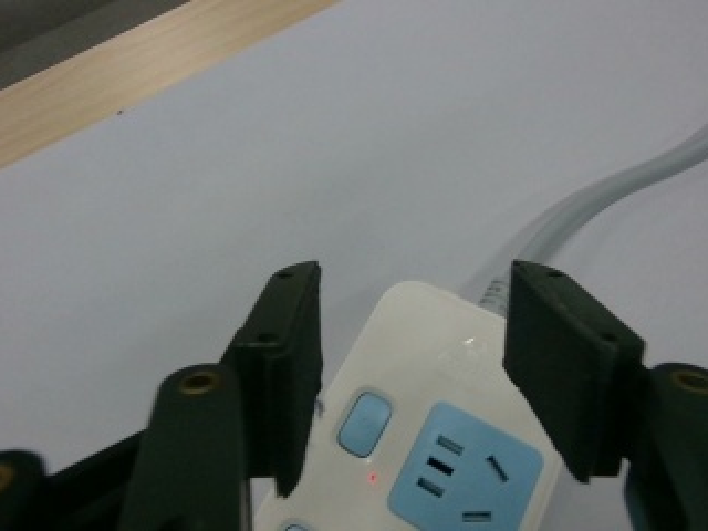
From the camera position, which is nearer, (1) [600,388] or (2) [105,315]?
(1) [600,388]

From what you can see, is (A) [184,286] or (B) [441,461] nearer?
(B) [441,461]

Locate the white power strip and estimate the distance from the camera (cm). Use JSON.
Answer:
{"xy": [450, 441], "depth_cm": 13.8}

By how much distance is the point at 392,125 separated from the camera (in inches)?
9.30

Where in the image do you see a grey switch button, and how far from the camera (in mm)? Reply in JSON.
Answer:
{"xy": [366, 423], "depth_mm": 143}

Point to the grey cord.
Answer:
(686, 155)

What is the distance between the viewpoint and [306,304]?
8.6cm

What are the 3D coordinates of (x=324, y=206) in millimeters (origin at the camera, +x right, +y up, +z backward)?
(-13, 27, -220)

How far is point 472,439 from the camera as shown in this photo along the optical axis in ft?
0.451

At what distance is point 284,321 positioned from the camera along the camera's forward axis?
0.078 meters

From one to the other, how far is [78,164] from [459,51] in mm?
207

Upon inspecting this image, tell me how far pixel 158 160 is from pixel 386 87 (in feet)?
0.400

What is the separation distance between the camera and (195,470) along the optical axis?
0.055m

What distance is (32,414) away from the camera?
0.633ft

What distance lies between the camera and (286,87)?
0.258 m

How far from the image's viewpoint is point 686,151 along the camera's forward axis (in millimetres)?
207

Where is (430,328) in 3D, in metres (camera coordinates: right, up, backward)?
(0.025, -0.020, -0.155)

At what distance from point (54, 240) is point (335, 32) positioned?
183 mm

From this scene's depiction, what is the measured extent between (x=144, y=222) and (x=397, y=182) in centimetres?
11.9

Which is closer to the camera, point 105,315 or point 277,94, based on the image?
point 105,315

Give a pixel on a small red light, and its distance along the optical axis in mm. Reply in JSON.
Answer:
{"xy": [372, 476], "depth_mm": 137}
